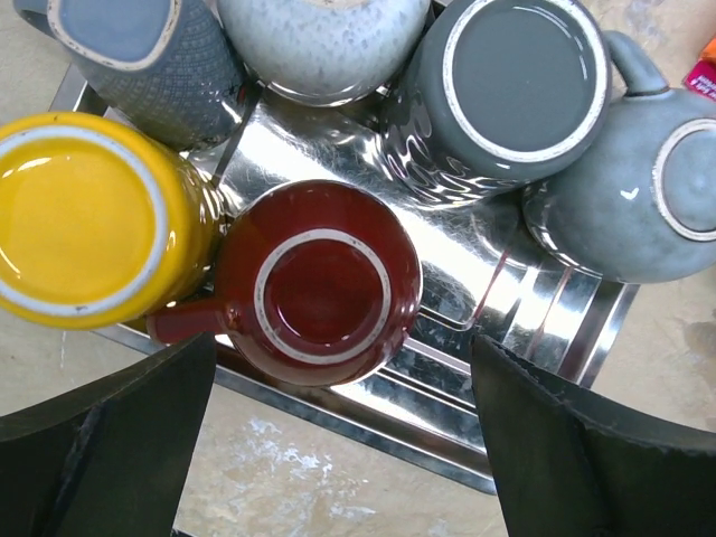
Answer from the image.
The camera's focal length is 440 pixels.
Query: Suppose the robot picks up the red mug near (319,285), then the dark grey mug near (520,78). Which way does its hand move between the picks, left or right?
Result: right
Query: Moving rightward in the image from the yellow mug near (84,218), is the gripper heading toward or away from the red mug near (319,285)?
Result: toward
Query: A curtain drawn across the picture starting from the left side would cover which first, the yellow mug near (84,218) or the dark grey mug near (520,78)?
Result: the yellow mug
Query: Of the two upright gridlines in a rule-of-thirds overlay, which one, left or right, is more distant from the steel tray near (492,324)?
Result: left
